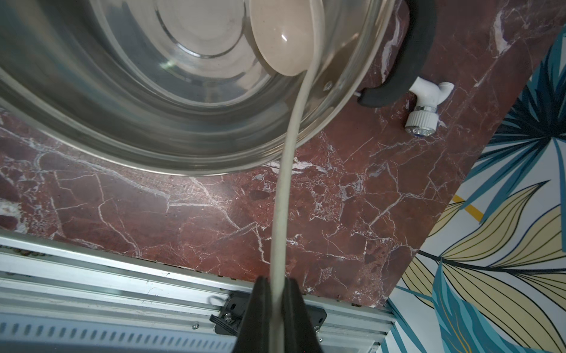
depth at the spoon at 285,170 ... 0.107 meters
the surface at 240,155 depth ... 0.146 meters
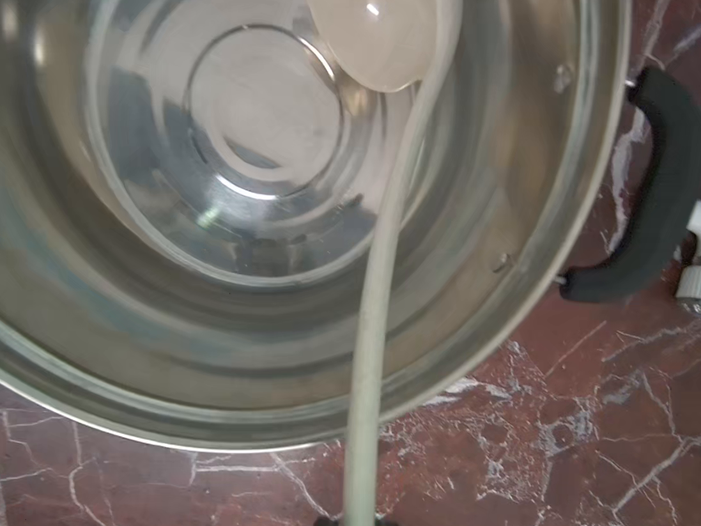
depth at the surface at 250,73 ... 0.251 meters
the surface at 279,126 depth ... 0.256 meters
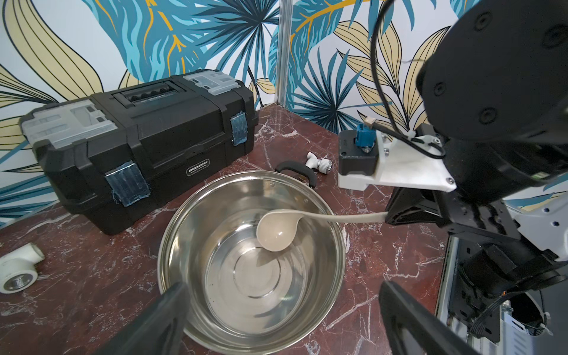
depth at the spoon at 275,235 ... 0.385 meters
the surface at 373,307 depth ... 0.351 meters
